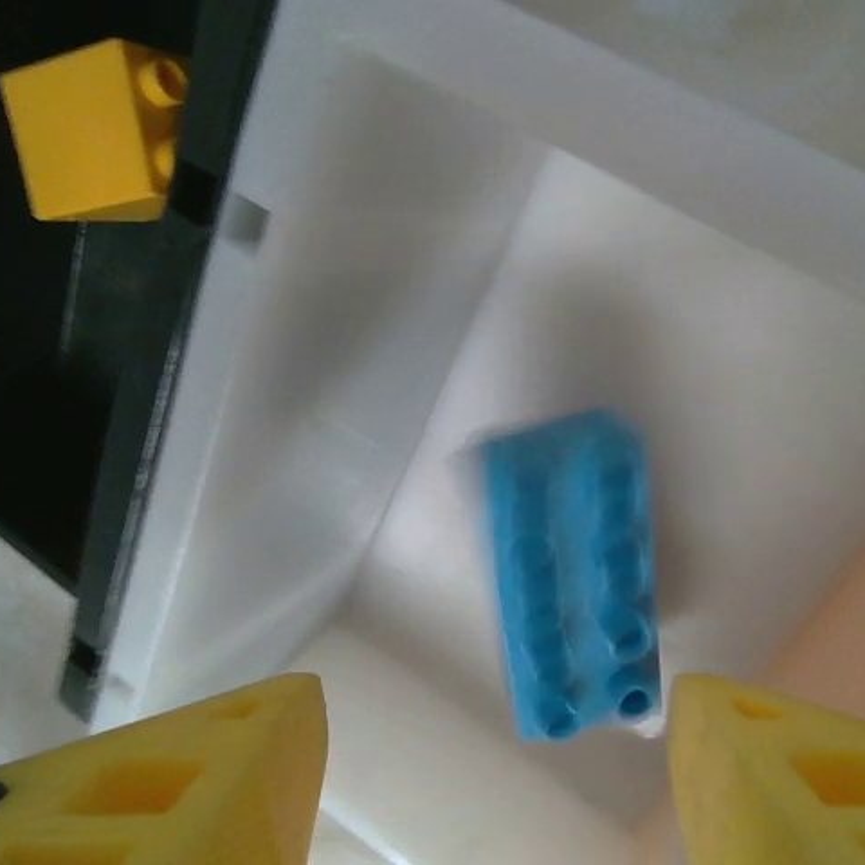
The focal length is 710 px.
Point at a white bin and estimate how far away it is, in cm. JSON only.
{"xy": [764, 291], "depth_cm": 13.9}
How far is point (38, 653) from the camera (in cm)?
27.9
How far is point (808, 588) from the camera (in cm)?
15.0
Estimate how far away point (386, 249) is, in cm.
11.8
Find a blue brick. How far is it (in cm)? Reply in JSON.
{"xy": [570, 597], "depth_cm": 13.3}
